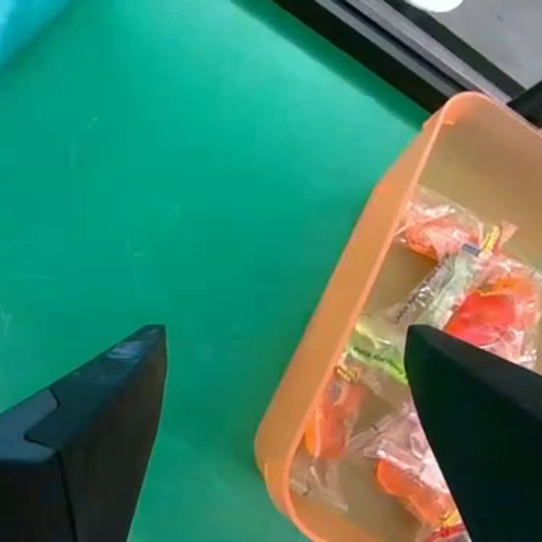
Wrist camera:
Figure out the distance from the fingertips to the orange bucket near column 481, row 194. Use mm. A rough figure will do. 187 millimetres.
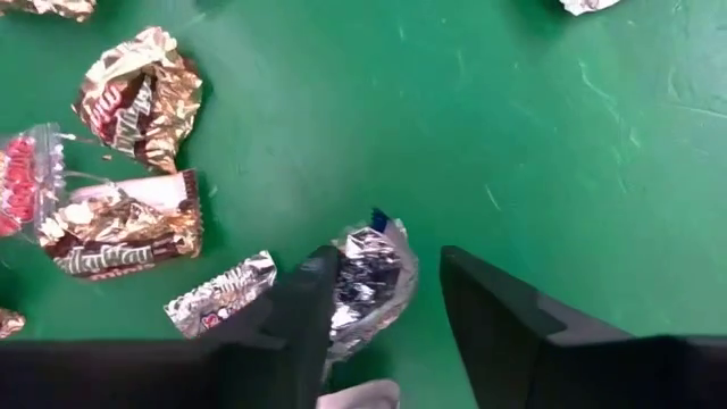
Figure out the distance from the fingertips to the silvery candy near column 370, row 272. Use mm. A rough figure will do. 10 millimetres.
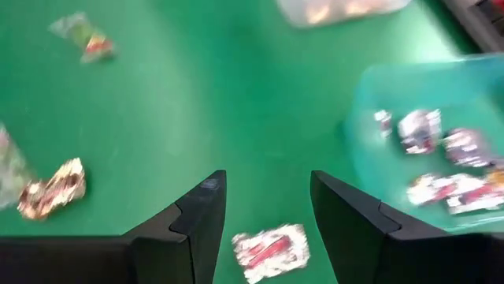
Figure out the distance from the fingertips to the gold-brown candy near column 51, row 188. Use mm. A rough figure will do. 193 millimetres.
